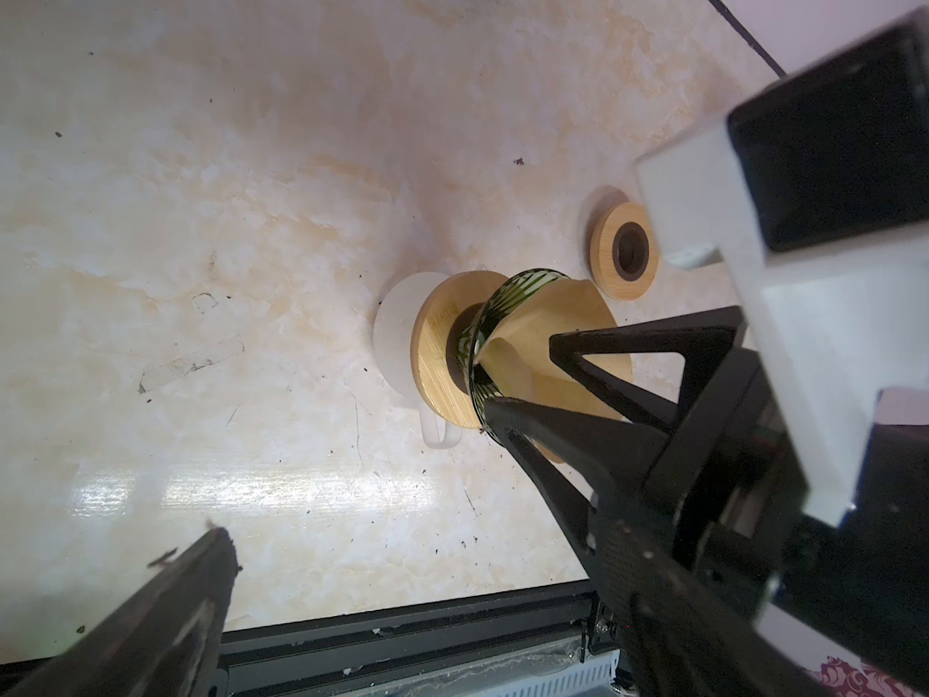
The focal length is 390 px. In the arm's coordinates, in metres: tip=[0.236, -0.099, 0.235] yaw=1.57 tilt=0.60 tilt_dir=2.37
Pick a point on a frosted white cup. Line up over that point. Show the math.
Frosted white cup: at (398, 373)
Spot straight below the gripper: (284, 389)
Gap right in the image ≈ 0.087 m
Gap up in the image ≈ 0.007 m
Image right, in the arm's axes = (cos(yaw), sin(yaw)) = (cos(1.57), sin(1.57)) = (0.001, 1.000)
Image up, in the arm's axes = (-sin(yaw), cos(yaw)) = (-1.000, 0.001)
Move = gap right × image right + gap up × image up = 0.087 × (0.001, 1.000) + 0.007 × (-1.000, 0.001) = (-0.007, 0.087) m
New position = tip + move = (0.236, -0.099) + (-0.007, 0.087) = (0.229, -0.012) m
Distance to move = √((-0.007)² + 0.087²) = 0.087 m
Already lined up (within 0.02 m)? 0.087 ≥ 0.02, so no
